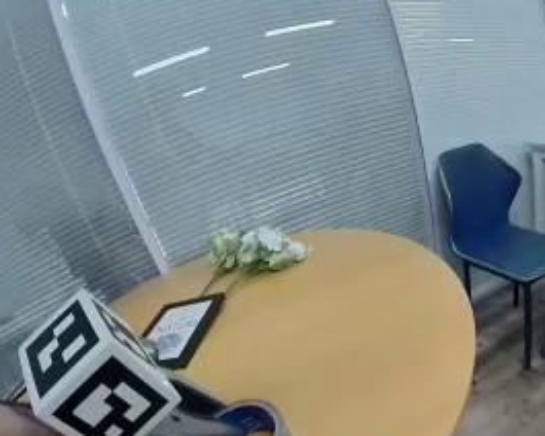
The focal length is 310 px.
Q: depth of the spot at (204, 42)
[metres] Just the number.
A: 0.988
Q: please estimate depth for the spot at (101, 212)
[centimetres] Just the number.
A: 99.2
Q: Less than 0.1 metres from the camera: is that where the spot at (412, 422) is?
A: no
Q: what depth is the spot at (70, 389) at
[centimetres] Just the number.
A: 13.7
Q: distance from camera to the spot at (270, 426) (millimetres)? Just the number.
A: 259
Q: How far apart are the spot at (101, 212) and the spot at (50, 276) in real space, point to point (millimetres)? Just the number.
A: 302
